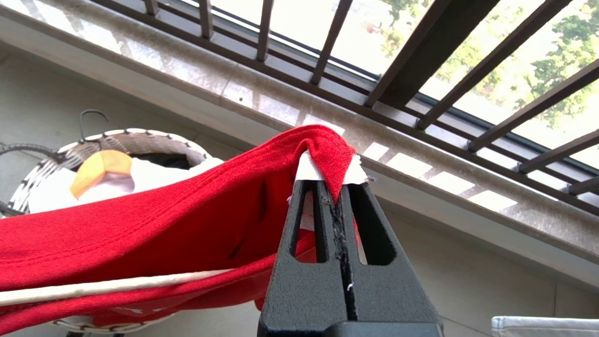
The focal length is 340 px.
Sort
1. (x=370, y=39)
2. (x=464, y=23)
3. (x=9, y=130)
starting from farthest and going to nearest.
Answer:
1. (x=9, y=130)
2. (x=370, y=39)
3. (x=464, y=23)

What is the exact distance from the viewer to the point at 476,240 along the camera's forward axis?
922 mm

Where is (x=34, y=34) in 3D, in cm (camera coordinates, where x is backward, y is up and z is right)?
(-80.1, 32.0, -63.3)

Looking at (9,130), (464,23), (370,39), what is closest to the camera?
(464,23)

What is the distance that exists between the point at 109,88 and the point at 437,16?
0.849 metres

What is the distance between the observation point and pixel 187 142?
2.023ft

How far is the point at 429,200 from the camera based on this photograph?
0.830 metres

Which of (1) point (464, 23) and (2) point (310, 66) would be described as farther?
(2) point (310, 66)

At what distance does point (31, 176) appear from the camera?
57.1cm

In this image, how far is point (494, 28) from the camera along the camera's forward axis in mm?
552

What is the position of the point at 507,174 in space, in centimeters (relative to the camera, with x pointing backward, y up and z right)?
(-73.5, -1.4, 45.5)

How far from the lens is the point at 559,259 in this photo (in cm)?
86.8

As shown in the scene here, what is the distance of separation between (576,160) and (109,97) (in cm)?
118.6

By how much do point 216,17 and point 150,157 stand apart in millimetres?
321

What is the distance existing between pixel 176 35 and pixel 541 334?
32.77 inches

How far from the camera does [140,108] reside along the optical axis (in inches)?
38.77

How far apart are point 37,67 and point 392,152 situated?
3.373ft

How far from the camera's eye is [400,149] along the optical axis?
2.499 feet

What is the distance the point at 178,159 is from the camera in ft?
2.157

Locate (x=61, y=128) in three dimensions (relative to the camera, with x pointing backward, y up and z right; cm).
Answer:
(-93.1, 11.1, -66.0)

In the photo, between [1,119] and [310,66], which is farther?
[1,119]

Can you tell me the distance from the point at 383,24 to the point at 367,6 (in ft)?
0.161
